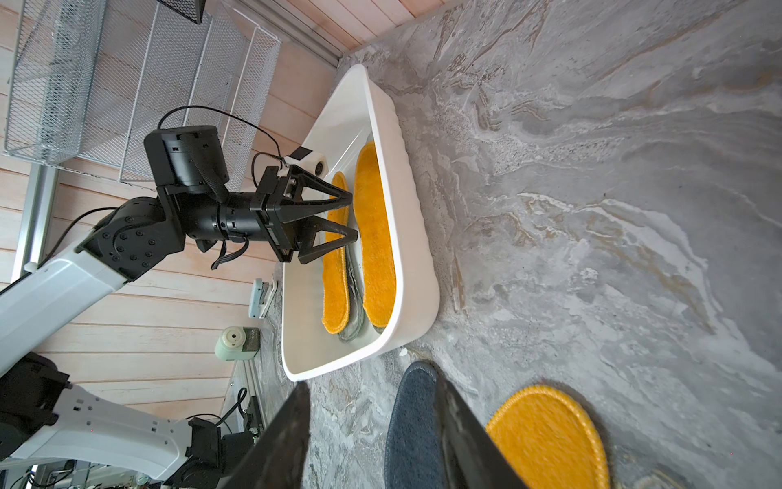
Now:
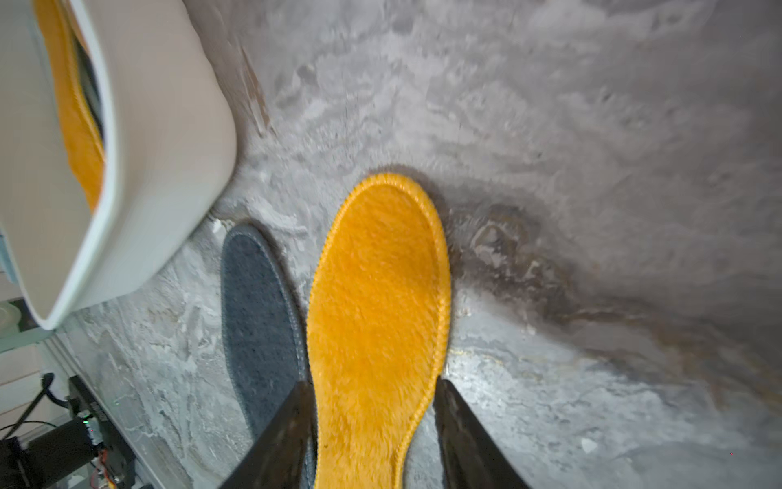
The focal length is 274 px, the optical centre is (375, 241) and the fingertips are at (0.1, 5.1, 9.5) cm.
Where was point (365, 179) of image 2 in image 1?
[538, 385]
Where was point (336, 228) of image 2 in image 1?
[506, 408]
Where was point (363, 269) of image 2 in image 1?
[526, 454]
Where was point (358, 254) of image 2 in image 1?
[523, 439]
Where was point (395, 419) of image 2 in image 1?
out of view
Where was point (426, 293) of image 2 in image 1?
out of view
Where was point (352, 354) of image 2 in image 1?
out of view
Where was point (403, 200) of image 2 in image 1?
[571, 420]
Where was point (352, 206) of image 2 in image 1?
[524, 401]
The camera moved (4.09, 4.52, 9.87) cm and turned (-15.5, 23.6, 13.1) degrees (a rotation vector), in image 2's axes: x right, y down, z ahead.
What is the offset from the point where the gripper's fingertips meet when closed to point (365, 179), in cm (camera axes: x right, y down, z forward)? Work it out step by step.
In image 1: (538, 385)
Lens distortion: small, but non-square pixels can throw off triangulation
Depth by eye ≈ 14.1 cm
Right of the camera ≈ -0.5 cm
Down from the camera ≈ -3.0 cm
From the fingertips = (right, down, depth) - fingertips = (-0.5, -3.0, 14.1) - (0.1, 5.1, 9.5) = (-0.6, -8.1, 4.6) cm
If I closed now, would that point be between the fingertips? no
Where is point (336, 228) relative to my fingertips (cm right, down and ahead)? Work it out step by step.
In image 1: (506, 408)
Lens distortion: small, but non-square pixels can throw off triangulation
Depth by eye ≈ 14.7 cm
Right of the camera = (x - centre x) * depth / focal length = (336 - 375) * 14.7 / 274 = -2.1 cm
Down from the camera = (y - centre y) * depth / focal length = (228 - 241) * 14.7 / 274 = -0.7 cm
From the fingertips = (right, down, depth) - fingertips = (-2.1, -0.7, 14.7) - (0.1, 5.1, 9.5) = (-2.2, -5.8, 5.2) cm
If I closed now, would that point be between the fingertips? no
